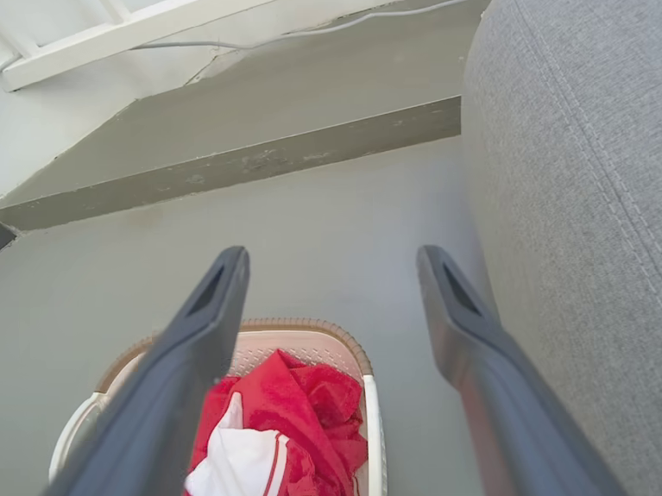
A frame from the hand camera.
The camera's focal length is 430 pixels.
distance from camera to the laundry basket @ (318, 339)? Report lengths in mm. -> 395 mm
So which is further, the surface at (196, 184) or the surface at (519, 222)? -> the surface at (196, 184)
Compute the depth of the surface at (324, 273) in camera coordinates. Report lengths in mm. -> 577 mm
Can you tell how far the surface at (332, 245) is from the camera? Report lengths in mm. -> 599 mm
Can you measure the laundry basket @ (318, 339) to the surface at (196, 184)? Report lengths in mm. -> 453 mm
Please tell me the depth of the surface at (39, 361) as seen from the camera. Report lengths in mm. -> 644 mm
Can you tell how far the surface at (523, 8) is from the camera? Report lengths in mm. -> 272 mm
